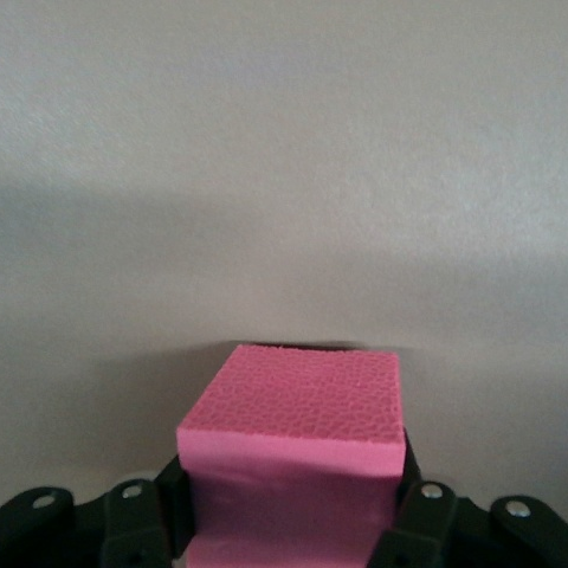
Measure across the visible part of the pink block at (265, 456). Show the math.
True size ≈ 5.9 cm
Endpoints: (180, 456), (404, 456)
Size in the image = 404 - 180 = 224 px
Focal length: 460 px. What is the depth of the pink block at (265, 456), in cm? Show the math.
Depth = focal length · true size / size in the image = 460 · 5.9 / 224 = 12.1 cm
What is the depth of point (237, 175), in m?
0.170
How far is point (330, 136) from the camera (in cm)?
17.1
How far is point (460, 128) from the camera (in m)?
0.177
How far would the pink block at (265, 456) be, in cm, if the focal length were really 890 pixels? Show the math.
Depth = focal length · true size / size in the image = 890 · 5.9 / 224 = 23.4 cm
